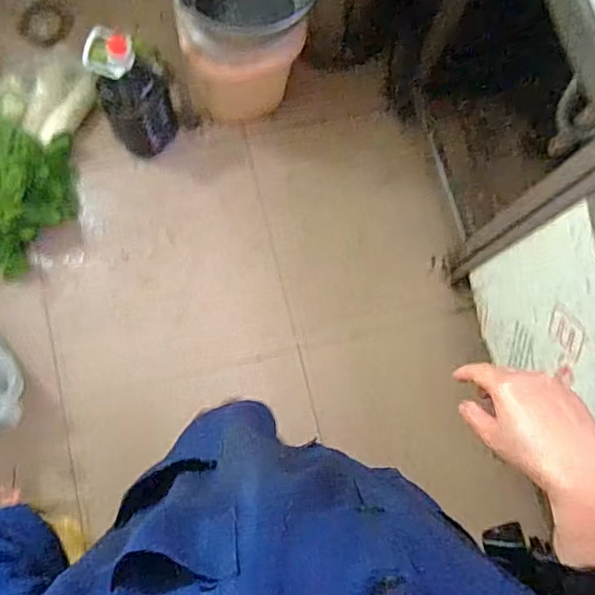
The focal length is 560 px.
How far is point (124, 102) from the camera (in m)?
1.29
